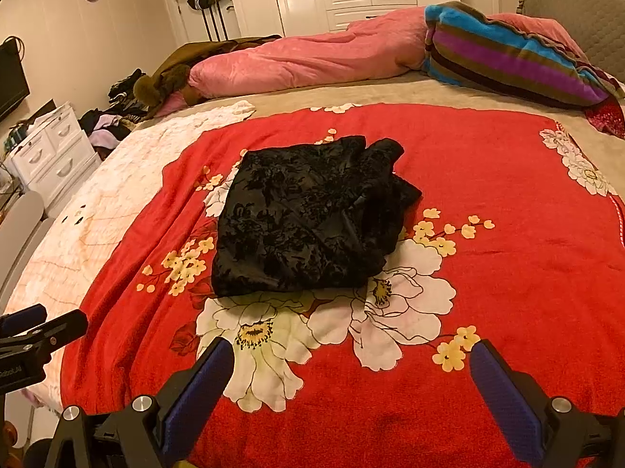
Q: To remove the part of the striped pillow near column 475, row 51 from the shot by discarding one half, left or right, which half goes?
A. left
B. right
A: B
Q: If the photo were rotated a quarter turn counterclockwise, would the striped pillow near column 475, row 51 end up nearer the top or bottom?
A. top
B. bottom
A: A
